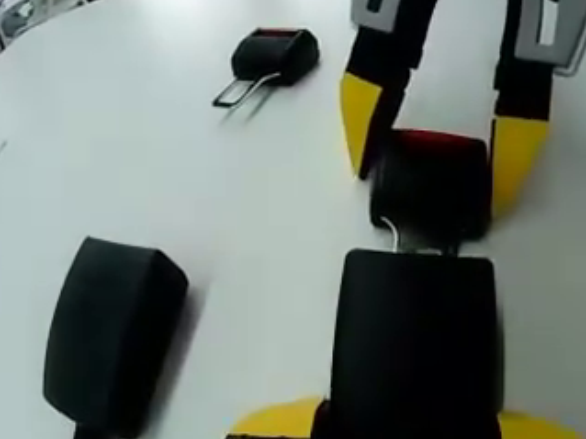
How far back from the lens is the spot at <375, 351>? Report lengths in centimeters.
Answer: 10 cm
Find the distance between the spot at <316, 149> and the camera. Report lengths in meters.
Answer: 0.21 m
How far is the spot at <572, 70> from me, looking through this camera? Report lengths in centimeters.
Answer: 11 cm
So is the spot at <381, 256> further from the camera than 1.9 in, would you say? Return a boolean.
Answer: true
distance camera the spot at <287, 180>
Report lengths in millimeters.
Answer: 197 mm
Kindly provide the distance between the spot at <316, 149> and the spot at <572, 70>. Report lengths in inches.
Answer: 5 in
